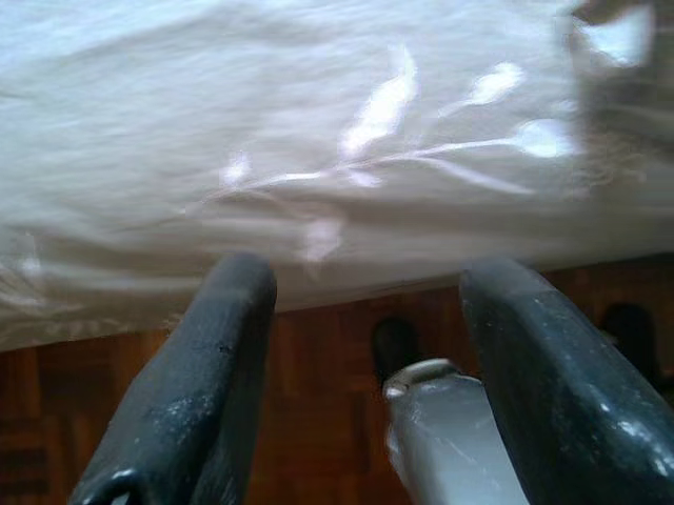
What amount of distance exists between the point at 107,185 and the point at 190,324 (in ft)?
0.651

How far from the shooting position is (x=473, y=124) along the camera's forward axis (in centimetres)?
21.5

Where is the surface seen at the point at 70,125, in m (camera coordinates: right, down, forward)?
(-0.148, -0.070, 0.230)

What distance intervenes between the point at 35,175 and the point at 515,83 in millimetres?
264

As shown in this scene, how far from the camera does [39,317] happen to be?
0.246 meters

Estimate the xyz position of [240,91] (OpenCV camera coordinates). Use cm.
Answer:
(-5.2, -8.5, 22.2)

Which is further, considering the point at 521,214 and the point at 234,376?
the point at 521,214

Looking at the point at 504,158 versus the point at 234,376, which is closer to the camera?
the point at 234,376

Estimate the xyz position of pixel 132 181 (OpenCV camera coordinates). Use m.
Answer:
(-0.113, -0.039, 0.228)

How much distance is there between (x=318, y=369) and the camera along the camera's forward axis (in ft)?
2.433

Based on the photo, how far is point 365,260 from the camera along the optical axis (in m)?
0.229

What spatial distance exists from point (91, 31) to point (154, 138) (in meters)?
0.068

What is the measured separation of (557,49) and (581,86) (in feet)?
0.075

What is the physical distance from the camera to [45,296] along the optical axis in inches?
9.51

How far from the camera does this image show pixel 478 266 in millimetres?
98

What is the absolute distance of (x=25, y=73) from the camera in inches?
9.06

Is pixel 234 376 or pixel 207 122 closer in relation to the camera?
pixel 234 376

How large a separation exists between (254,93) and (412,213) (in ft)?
0.343

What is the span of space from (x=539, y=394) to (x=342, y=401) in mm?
720

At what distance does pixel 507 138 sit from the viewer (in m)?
0.214

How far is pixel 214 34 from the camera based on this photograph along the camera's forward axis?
0.724 ft
